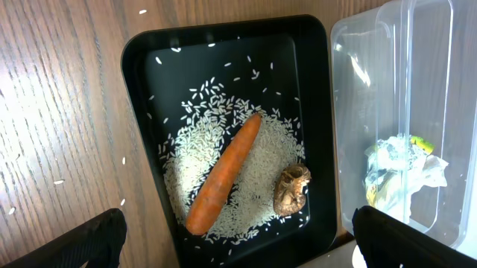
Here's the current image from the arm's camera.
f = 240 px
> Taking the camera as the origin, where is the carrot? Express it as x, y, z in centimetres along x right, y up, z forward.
-2.8, -6.2, 23.1
